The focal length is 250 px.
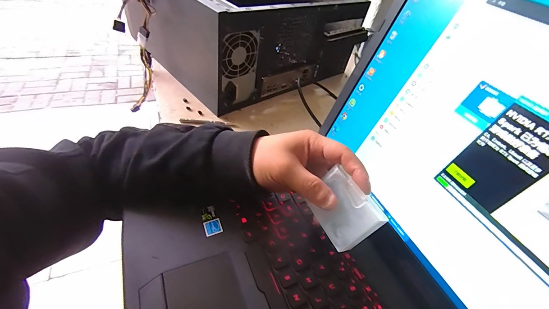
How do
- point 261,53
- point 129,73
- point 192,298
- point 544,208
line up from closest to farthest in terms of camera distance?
point 544,208
point 192,298
point 261,53
point 129,73

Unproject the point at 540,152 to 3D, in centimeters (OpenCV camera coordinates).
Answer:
(17.8, -0.1, 17.0)

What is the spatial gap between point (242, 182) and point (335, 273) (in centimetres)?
13.7

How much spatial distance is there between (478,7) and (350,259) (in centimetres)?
25.0

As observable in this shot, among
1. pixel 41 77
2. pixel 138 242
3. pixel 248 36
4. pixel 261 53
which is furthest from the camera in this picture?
pixel 41 77

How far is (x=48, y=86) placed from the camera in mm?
1537

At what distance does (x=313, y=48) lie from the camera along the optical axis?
524 millimetres

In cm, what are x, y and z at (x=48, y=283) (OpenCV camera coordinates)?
(-74.9, 42.7, 83.9)

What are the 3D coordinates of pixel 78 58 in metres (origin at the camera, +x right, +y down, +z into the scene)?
(-1.380, -0.678, 1.784)

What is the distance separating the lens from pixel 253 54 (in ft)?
1.432

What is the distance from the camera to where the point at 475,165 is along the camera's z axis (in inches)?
7.93

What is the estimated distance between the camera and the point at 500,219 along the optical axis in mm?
189

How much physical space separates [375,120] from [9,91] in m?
2.004

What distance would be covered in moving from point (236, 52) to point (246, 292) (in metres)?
0.343

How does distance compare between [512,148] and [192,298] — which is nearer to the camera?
[512,148]

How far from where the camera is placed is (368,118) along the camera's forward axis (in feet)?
0.936

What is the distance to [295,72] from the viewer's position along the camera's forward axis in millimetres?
536

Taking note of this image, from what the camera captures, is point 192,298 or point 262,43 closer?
point 192,298

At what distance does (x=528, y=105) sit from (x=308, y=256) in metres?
0.220

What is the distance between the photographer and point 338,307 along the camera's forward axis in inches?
9.37

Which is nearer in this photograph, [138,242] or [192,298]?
[192,298]

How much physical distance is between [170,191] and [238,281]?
0.121m

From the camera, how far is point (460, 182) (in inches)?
8.28
